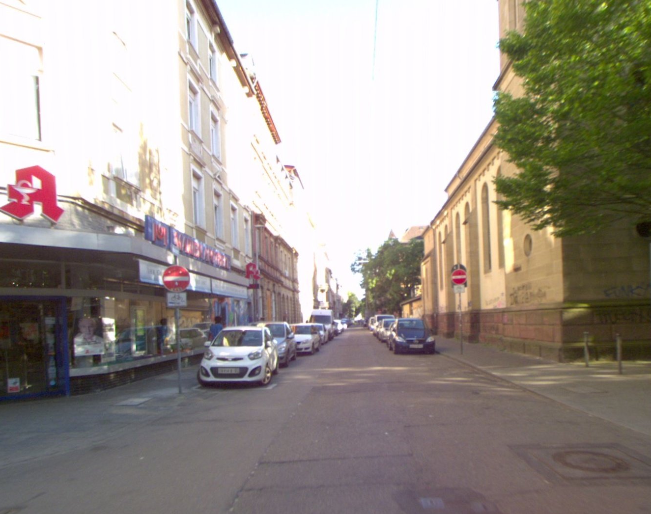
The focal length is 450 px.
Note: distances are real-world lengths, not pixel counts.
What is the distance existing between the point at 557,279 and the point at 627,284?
73.2 inches

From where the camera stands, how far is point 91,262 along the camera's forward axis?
374 inches

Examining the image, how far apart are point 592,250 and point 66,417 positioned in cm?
1361

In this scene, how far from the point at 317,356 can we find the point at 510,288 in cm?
900

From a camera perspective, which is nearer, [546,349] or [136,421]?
[136,421]

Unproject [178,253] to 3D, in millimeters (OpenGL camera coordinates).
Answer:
(-3662, 35, -11649)

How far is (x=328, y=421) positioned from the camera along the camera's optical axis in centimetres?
703

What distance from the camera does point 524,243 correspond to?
15581mm

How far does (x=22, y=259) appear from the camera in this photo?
9068mm

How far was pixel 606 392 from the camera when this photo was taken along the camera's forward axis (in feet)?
25.9

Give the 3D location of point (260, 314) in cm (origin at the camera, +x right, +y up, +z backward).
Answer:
(-366, -340, -2604)

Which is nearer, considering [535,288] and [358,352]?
[535,288]

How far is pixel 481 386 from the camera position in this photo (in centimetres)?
925

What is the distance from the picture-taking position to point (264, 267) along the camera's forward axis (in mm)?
29070

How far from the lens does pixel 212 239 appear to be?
63.9 ft

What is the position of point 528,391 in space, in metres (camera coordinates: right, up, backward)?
(4.22, -2.74, -8.68)

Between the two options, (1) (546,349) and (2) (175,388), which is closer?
(2) (175,388)

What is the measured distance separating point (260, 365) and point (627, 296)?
34.4ft

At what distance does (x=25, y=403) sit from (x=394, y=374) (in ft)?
28.6

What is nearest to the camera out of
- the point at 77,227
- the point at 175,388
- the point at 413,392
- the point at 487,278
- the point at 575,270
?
the point at 413,392

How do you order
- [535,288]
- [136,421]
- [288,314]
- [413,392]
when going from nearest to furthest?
1. [136,421]
2. [413,392]
3. [535,288]
4. [288,314]

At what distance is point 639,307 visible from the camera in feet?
39.8

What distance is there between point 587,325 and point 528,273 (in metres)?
3.26
